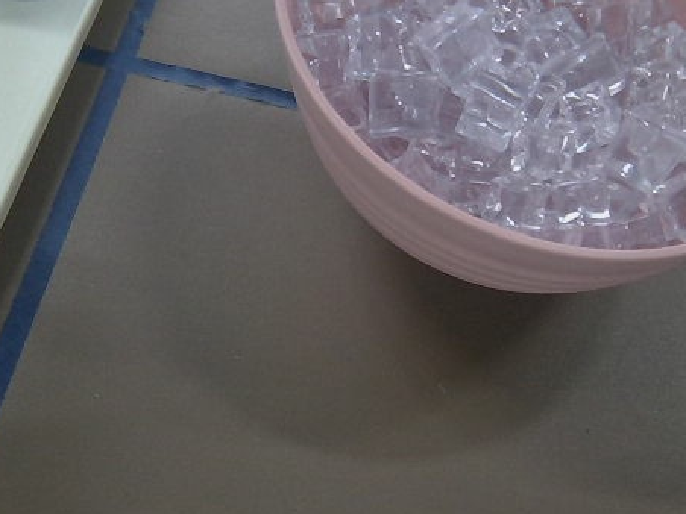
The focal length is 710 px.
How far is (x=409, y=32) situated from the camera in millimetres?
282

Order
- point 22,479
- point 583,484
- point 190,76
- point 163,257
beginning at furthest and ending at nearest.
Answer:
point 190,76
point 163,257
point 583,484
point 22,479

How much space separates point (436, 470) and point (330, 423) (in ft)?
0.15

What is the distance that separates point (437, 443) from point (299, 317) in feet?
0.25

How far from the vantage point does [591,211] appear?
0.26 metres

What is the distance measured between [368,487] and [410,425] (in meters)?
0.03

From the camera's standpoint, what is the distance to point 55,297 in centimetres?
28.0

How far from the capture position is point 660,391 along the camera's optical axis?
0.963ft

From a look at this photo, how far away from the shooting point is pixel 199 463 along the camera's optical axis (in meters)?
0.26

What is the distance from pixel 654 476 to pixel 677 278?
0.312 feet

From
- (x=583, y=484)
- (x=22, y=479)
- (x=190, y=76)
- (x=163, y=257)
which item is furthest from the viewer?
(x=190, y=76)

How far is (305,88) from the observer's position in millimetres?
223

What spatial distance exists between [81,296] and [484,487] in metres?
0.17

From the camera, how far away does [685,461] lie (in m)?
0.28

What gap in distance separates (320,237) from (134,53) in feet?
0.42

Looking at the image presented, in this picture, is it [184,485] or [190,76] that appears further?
[190,76]

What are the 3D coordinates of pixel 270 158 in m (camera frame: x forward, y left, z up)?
(0.322, 0.032, 0.044)

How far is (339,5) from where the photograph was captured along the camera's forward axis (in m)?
0.27

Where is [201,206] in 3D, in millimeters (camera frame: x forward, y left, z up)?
(306, 61, 21)

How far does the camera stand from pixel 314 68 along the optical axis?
0.863 ft

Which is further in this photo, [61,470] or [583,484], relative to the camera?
[583,484]

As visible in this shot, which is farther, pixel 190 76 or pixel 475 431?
pixel 190 76

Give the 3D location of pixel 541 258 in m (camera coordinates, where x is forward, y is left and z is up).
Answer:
(0.212, -0.060, 0.000)
